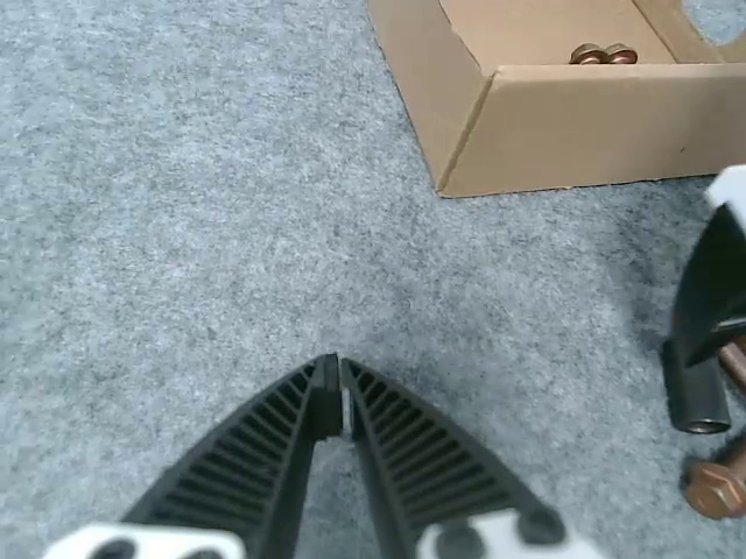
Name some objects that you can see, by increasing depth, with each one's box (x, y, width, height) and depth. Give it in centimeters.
- copper bolt: [685, 446, 61, 73]; 17.9 cm
- cardboard box: [368, 0, 378, 197]; 18.8 cm
- black cylindrical socket: [662, 340, 69, 94]; 19.6 cm
- copper bolt: [570, 43, 37, 22]; 28.3 cm
- copper bolt: [605, 43, 33, 21]; 28.5 cm

